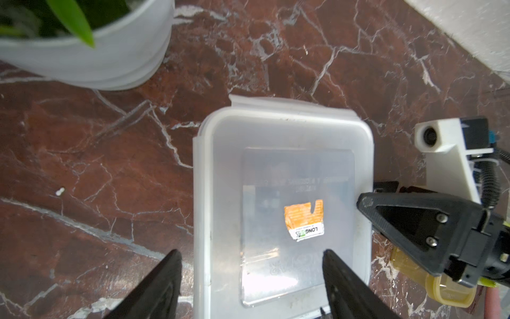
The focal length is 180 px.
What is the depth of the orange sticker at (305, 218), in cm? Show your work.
Physical size ≈ 3.2 cm
Endpoints: (302, 203), (309, 238)
Size in pixels = √((309 - 302)² + (238 - 203)²) = 36 px
Distance from the camera = focal length × physical size / size in pixels = 180 × 3.2 / 36 = 16.0 cm
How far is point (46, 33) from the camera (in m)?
0.068
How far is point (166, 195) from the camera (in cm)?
19.0
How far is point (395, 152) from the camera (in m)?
0.319
